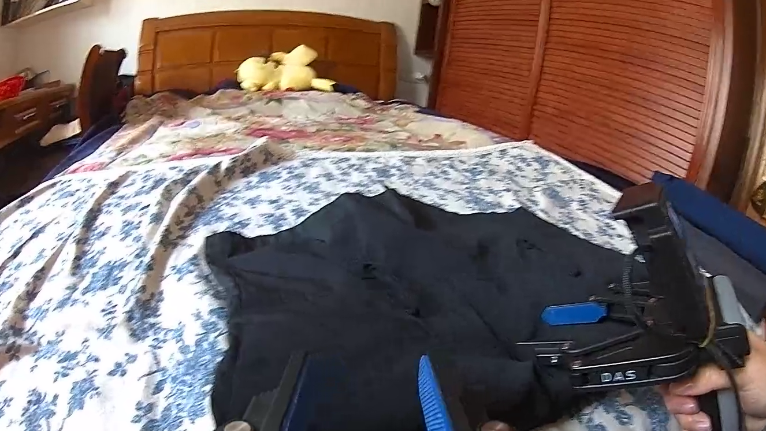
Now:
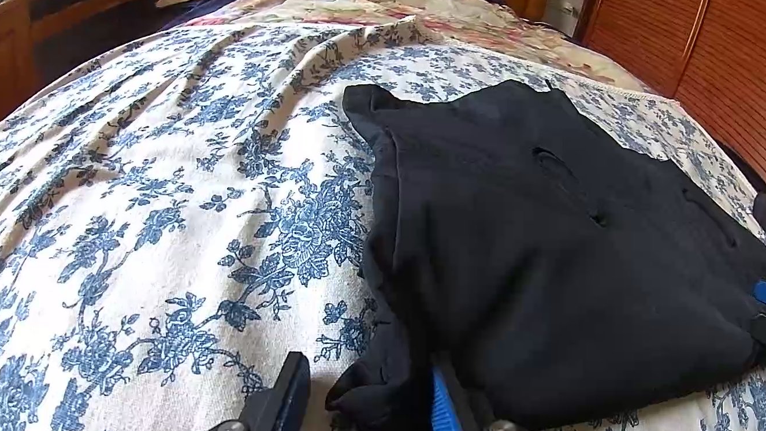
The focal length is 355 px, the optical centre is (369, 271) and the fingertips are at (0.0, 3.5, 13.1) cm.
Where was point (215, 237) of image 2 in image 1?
[124, 399]
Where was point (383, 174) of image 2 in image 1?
[235, 322]
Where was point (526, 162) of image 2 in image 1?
[351, 281]
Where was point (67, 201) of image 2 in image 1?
[4, 375]
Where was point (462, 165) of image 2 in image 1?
[294, 302]
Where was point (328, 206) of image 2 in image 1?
[201, 361]
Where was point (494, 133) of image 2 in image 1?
[325, 258]
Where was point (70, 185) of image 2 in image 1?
[3, 361]
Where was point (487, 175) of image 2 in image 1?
[315, 306]
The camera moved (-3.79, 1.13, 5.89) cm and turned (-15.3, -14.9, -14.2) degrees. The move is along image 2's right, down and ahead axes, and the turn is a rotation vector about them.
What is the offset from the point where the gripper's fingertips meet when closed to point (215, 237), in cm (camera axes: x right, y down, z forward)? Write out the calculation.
Match in image 1: (124, 399)
Lens distortion: too large to triangulate
Depth by eye ≈ 17.2 cm
Right of the camera ≈ -8.0 cm
Down from the camera ≈ -1.8 cm
From the fingertips = (right, down, depth) - fingertips = (-8.0, -1.8, 17.2) - (0.0, 3.5, 13.1) = (-8.0, -5.3, 4.1) cm
Would closing now pinch that exact spot? no
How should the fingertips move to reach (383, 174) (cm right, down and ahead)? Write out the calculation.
Match in image 1: (235, 322)
Lens distortion: too large to triangulate
Depth by eye ≈ 16.2 cm
Right of the camera = (x - centre x) * depth / focal length = (383 - 369) * 16.2 / 355 = 0.6 cm
Down from the camera = (y - centre y) * depth / focal length = (174 - 271) * 16.2 / 355 = -4.4 cm
From the fingertips = (right, down, depth) - fingertips = (0.6, -4.4, 16.2) - (0.0, 3.5, 13.1) = (0.6, -7.9, 3.1) cm
Would closing now pinch that exact spot? no
